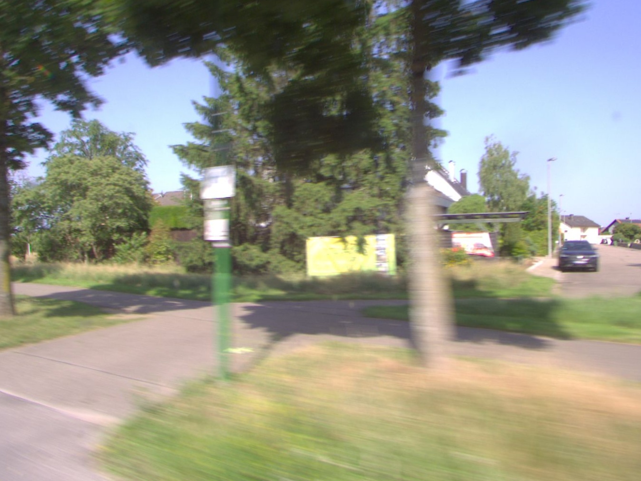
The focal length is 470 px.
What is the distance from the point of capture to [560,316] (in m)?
8.20

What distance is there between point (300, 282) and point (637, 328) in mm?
9189

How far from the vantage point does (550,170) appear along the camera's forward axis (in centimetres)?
3951

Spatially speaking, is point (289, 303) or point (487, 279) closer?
point (289, 303)

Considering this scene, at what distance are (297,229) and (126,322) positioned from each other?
11334 millimetres

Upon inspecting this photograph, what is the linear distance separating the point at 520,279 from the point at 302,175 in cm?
1210

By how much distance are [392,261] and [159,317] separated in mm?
11214

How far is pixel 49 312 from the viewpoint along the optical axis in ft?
29.1

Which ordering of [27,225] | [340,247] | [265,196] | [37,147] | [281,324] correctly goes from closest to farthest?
[281,324] < [37,147] < [340,247] < [265,196] < [27,225]

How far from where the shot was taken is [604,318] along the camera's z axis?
25.9ft

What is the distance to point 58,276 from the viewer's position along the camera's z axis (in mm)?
18930

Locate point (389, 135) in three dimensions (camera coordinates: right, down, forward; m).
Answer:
(0.92, -1.35, 6.31)

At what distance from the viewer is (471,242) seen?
21518 millimetres

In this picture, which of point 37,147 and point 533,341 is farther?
point 37,147

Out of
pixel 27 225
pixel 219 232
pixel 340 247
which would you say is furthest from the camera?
pixel 27 225

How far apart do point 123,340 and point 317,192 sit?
14.1 metres

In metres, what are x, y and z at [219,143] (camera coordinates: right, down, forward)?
(-1.02, -0.94, 4.71)

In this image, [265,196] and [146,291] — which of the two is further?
[265,196]

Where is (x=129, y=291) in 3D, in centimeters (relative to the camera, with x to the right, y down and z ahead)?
(-574, 149, 1394)

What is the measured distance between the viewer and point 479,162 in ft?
148

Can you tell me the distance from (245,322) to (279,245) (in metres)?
12.2

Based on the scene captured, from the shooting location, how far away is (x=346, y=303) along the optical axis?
11324 millimetres

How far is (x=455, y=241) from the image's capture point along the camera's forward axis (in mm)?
21849
